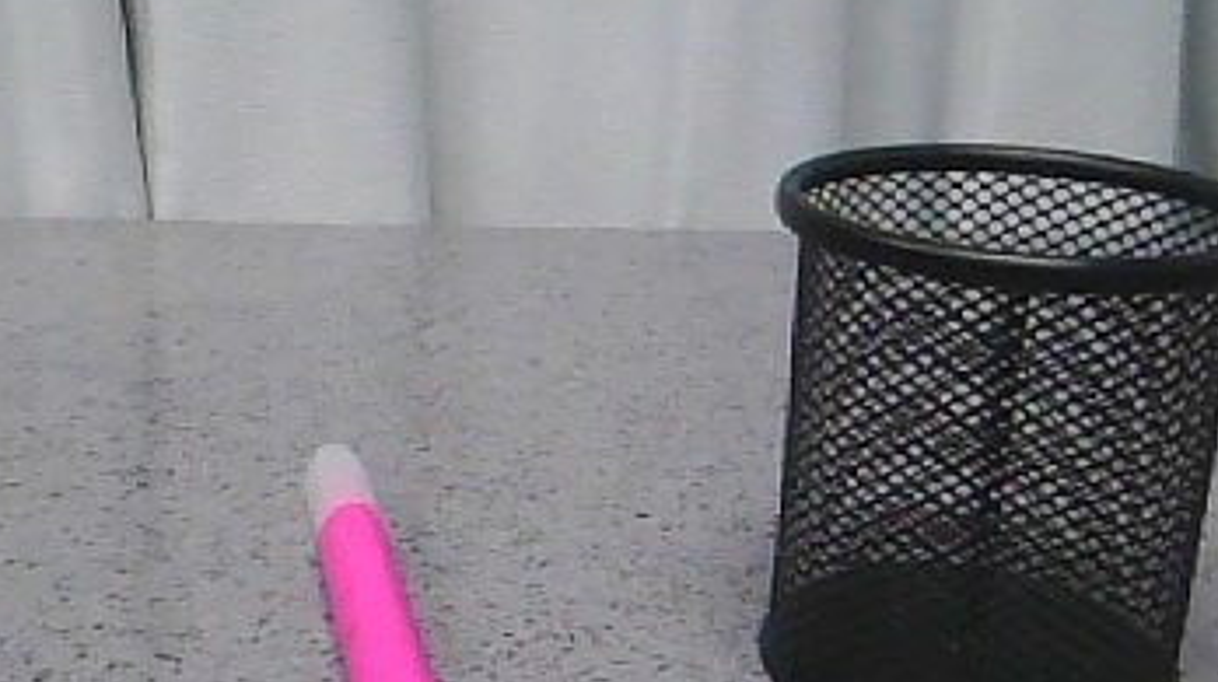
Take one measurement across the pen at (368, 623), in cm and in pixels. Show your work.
Actual size ~ 1.7 cm
Edge pixels: (333, 632), (414, 613)
Size in pixels = sqrt((414 - 333)**2 + (632 - 613)**2) = 83 px
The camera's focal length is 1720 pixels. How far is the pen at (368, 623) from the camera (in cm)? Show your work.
Distance from the camera = focal length * actual size / size in pixels = 1720 * 1.7 / 83 = 35.2 cm
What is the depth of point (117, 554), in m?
0.384
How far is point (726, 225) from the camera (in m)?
0.666
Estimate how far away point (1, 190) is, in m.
0.644
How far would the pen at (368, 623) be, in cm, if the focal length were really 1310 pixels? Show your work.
Distance from the camera = focal length * actual size / size in pixels = 1310 * 1.7 / 83 = 26.8 cm
